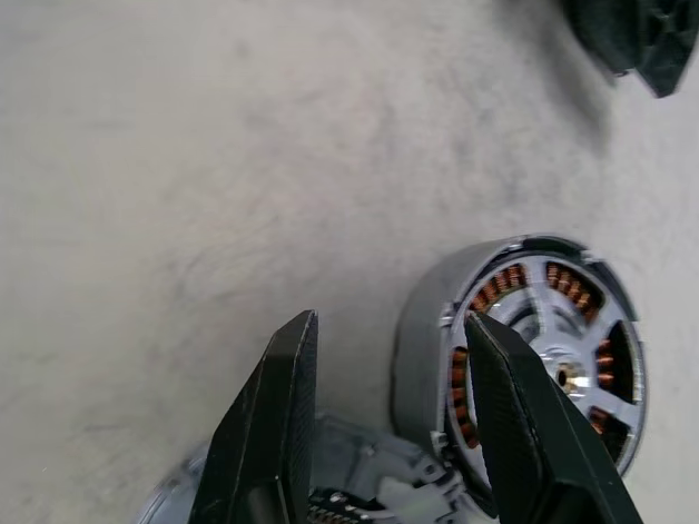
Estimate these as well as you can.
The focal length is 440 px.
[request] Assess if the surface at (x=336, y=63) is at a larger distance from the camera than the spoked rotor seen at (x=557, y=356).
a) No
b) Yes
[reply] b)
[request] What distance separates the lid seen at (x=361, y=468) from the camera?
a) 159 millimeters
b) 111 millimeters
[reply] b)
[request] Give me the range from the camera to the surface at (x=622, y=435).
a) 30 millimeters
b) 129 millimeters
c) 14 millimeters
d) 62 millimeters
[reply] b)
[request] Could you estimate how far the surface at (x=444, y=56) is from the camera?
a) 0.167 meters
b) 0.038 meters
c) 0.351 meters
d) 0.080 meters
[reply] a)
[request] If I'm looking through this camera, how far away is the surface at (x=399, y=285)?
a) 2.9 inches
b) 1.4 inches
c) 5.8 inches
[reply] c)
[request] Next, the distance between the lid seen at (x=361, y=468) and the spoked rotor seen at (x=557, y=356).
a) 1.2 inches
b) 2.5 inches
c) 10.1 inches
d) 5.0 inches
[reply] b)
